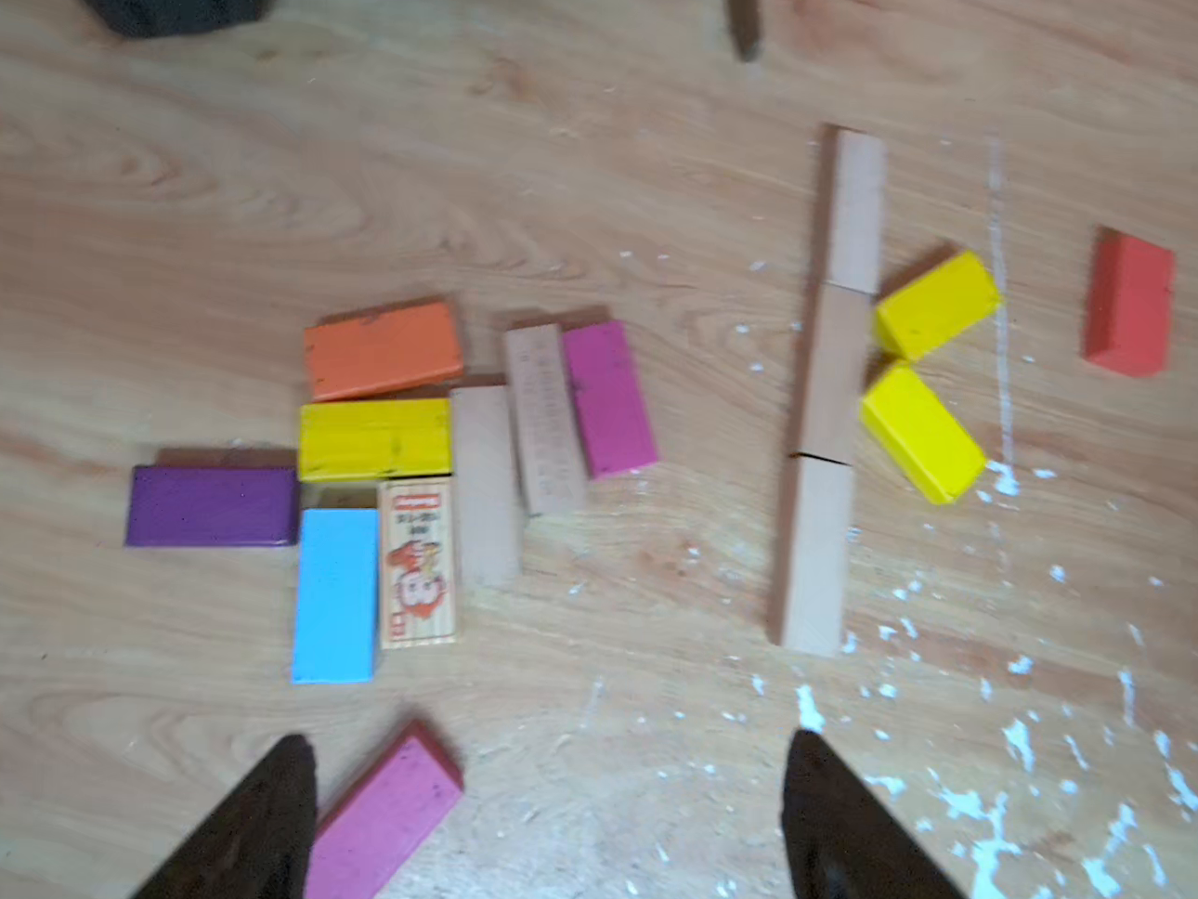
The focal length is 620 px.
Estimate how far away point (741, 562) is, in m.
0.272
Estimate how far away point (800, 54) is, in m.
0.324
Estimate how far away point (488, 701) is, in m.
0.250
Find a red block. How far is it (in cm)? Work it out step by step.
Location: (1135, 269)
Opposite edges: (1122, 374), (1140, 239)
Size in pixels = √((1140 − 1122)² + (374 − 239)²) = 136 px
Actual size ≈ 6.5 cm
Distance = focal length × actual size ÷ size in pixels = 620 × 6.5 ÷ 136 = 29.6 cm
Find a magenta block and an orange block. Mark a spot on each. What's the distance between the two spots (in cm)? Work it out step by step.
Magenta block: pixel (603, 370), depth ≈ 26.7 cm
Orange block: pixel (392, 350), depth ≈ 25.9 cm
Difference in the image plane ≈ 8.8 cm
Depth difference = 26.7 − 25.9 = 0.8 cm
Straight-line distance = √(difference in the image plane² + depth difference²) = √(8.8² + 0.8²) = 8.8 cm
